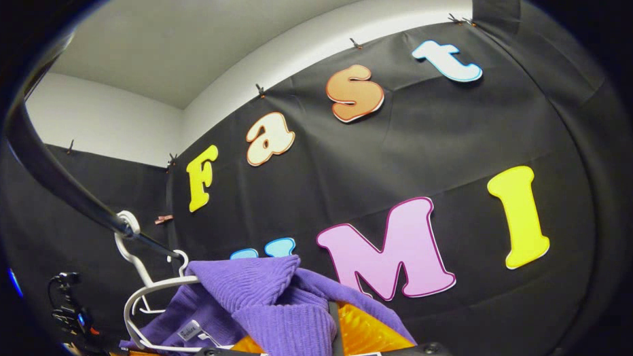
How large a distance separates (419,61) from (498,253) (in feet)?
2.31

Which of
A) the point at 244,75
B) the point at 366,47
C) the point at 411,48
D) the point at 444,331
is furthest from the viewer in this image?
the point at 244,75

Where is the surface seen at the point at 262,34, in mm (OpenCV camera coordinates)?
(-472, -1454, 1494)

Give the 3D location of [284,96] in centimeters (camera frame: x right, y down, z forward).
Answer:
(-12.6, -37.6, 81.5)

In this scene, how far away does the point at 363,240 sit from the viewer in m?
0.52

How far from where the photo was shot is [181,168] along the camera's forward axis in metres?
1.05

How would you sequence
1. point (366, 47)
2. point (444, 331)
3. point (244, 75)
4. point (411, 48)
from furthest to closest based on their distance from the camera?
point (244, 75), point (366, 47), point (411, 48), point (444, 331)

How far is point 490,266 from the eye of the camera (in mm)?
358

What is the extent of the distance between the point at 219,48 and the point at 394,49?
162.5 cm

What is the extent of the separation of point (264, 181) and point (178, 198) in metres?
0.63

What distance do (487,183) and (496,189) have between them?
30 mm

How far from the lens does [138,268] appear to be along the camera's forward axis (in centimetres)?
14.2

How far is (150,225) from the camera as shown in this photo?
0.91 metres

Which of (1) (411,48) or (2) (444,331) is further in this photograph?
(1) (411,48)

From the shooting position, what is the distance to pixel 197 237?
0.84m

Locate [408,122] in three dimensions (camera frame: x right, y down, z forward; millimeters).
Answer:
(258, -181, 559)

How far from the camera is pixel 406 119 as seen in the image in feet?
1.85

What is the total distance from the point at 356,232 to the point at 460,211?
272 mm

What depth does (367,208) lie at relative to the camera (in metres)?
0.55

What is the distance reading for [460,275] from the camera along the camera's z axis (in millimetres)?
388

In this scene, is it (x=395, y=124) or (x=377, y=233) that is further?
(x=395, y=124)

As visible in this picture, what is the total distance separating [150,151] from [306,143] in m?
1.53

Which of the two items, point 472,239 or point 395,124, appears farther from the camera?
point 395,124
